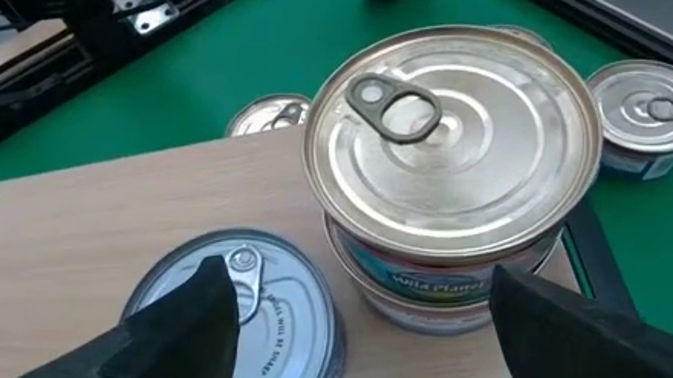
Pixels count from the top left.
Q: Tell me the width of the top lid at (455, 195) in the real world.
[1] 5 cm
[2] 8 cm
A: [2] 8 cm
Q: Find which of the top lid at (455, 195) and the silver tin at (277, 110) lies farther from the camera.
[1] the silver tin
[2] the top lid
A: [1] the silver tin
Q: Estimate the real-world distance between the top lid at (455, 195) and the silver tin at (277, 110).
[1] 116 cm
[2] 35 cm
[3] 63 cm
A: [2] 35 cm
